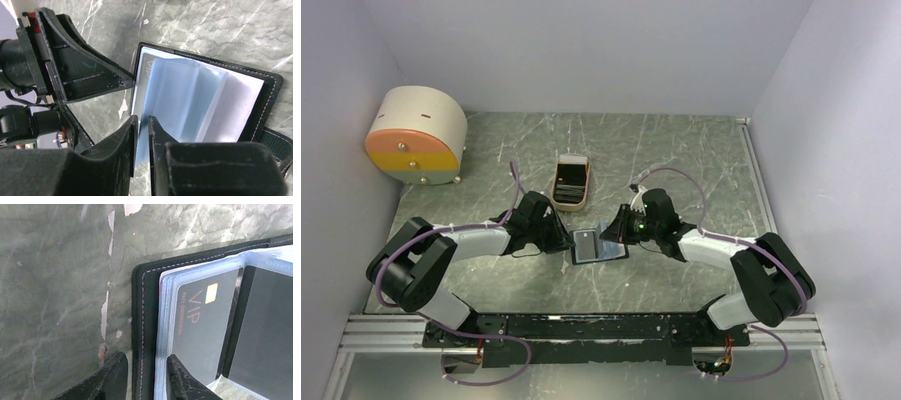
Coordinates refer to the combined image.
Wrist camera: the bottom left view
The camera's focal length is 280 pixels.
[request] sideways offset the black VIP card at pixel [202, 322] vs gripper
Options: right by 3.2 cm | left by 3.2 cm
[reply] right by 3.2 cm
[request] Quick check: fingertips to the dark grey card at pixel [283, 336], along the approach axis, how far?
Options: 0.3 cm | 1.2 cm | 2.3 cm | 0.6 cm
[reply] 2.3 cm
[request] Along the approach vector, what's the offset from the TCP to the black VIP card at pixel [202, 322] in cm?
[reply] 2.3 cm
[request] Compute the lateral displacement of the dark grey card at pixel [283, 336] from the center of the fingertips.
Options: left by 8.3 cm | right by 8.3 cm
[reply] right by 8.3 cm
